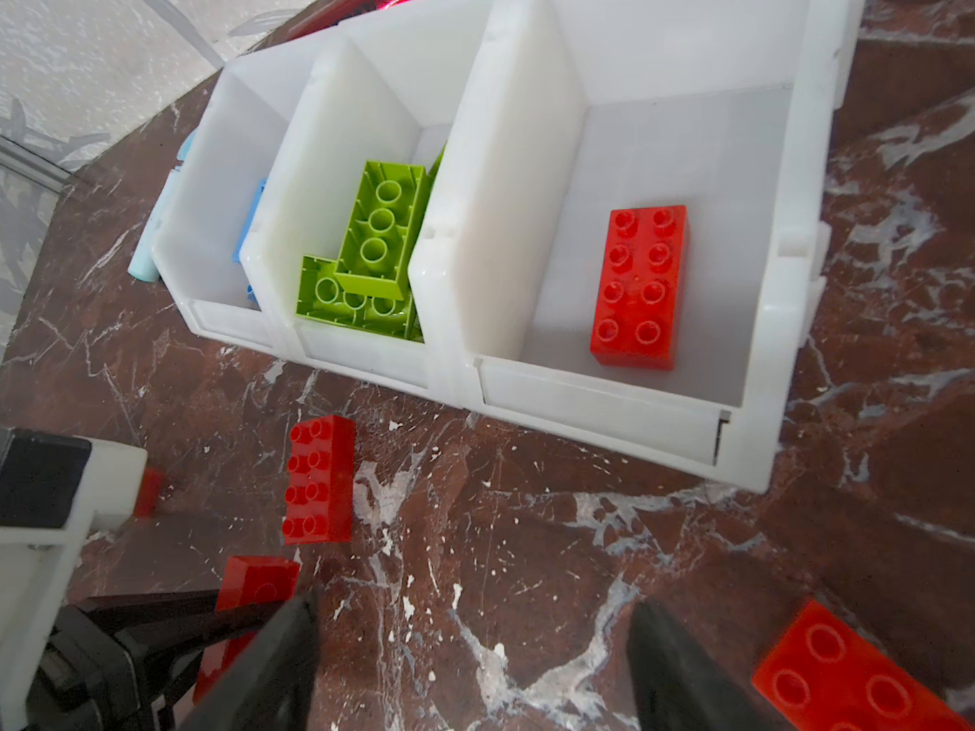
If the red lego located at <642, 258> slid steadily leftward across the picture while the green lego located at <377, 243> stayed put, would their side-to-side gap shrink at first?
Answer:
Yes
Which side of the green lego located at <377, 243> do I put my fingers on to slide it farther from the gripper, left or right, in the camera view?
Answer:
Right
